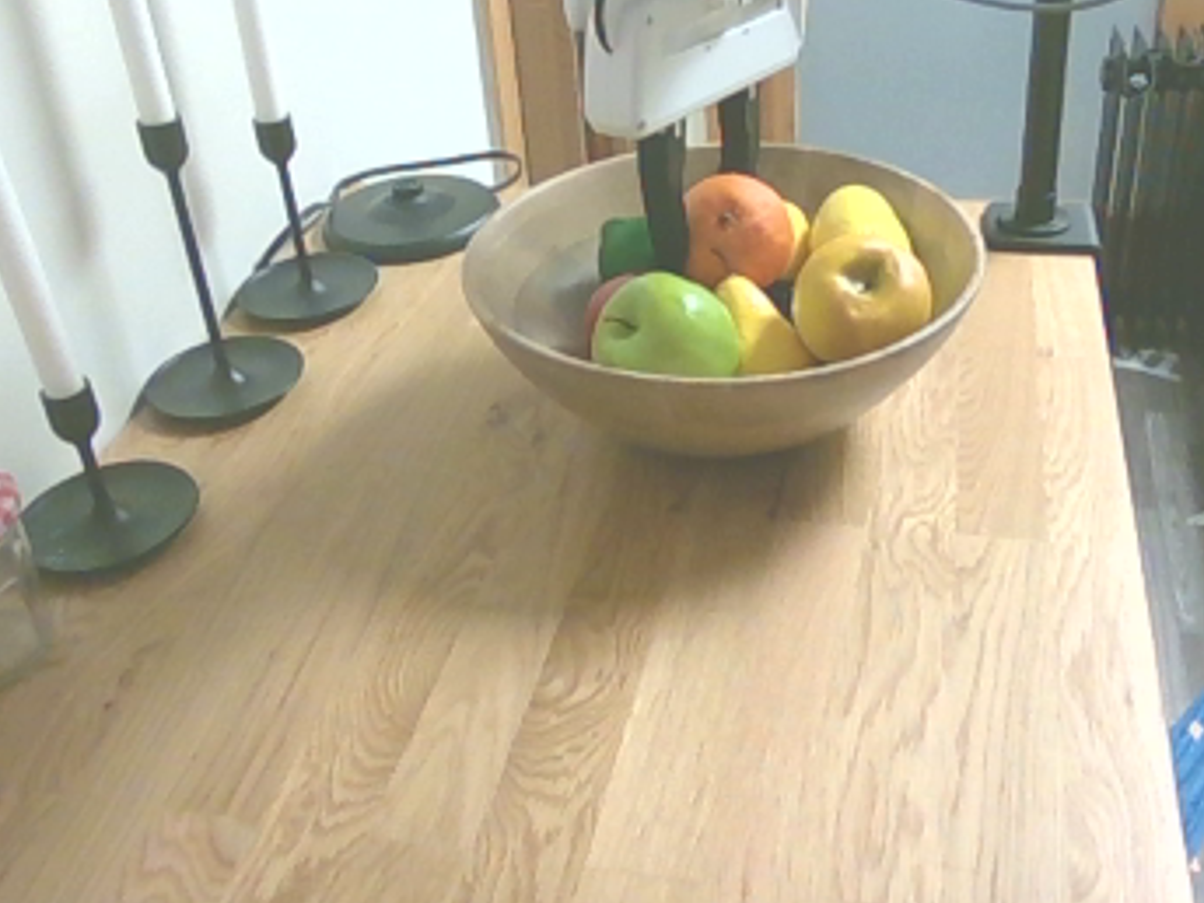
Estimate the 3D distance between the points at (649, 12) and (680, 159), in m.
0.10
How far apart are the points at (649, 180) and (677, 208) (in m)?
0.02
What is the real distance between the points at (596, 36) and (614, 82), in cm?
2.6
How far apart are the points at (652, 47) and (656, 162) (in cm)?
8.0
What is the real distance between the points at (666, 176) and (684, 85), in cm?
5.5
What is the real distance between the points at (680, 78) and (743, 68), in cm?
7.1
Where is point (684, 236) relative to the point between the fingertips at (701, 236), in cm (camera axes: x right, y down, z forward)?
-1.3, 0.3, -4.3
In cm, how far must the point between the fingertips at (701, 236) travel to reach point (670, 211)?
5.9
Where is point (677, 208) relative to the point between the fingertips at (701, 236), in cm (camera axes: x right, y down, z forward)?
-1.7, -1.3, -5.6
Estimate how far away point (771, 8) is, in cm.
84.0
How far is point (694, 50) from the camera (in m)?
0.77
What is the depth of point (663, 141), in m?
0.78
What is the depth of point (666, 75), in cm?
75.5
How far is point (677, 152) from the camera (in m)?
0.79
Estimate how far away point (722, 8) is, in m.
0.80
